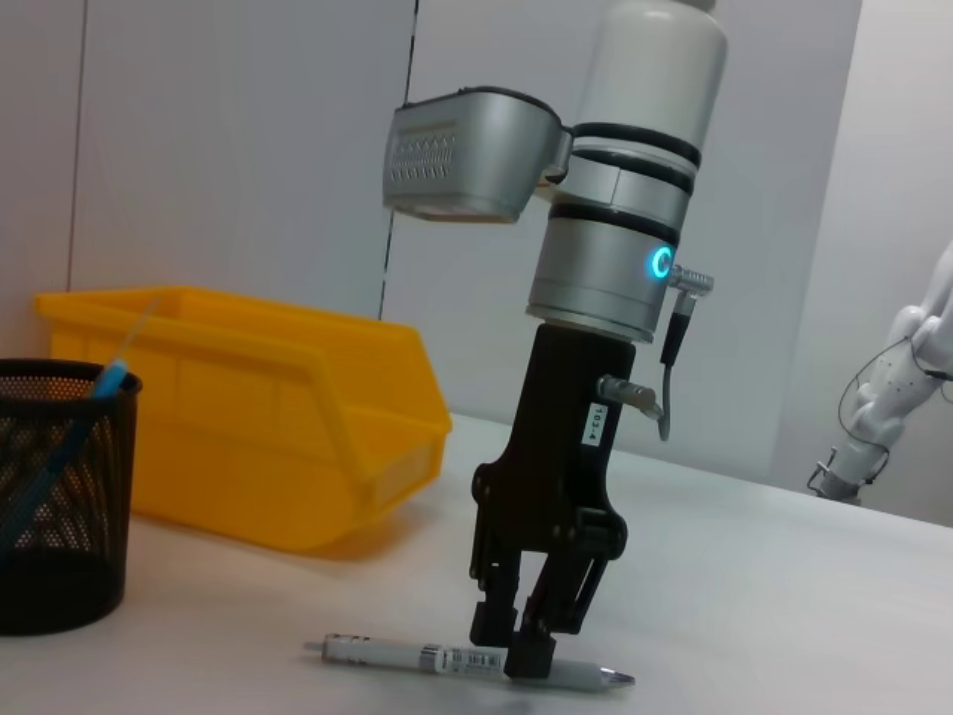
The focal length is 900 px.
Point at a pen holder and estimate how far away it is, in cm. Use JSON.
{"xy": [67, 443], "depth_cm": 38.2}
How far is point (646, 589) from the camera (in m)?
0.54
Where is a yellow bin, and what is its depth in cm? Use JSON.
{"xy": [292, 423], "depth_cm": 49.0}
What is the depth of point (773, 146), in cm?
79.1
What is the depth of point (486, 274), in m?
0.90
